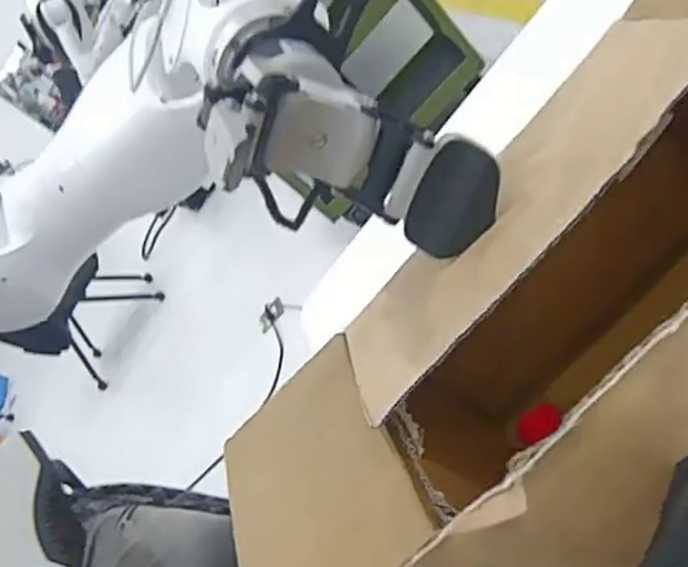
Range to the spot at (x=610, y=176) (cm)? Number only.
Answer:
26.9
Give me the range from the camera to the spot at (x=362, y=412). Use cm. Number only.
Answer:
34.6
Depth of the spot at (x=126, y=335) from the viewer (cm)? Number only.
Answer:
327.3
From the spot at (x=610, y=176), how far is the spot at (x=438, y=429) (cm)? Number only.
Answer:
16.3
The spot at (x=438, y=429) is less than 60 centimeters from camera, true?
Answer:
yes
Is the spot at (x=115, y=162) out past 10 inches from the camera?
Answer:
yes
